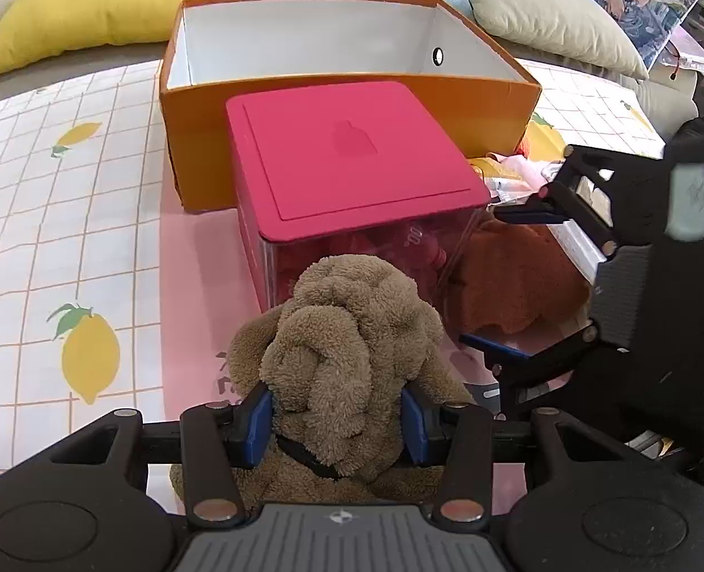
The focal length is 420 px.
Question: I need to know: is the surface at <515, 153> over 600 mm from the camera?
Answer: no

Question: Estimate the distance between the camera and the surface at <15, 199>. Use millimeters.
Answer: Around 306 mm.

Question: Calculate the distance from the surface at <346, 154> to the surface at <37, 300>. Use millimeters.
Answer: It comes to 256 mm.

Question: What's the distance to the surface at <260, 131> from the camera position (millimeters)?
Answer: Around 205 mm.

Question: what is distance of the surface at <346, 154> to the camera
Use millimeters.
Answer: It's 203 mm away.

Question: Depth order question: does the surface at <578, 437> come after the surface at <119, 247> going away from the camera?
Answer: no

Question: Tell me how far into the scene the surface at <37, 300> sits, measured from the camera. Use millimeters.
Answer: About 257 mm from the camera.

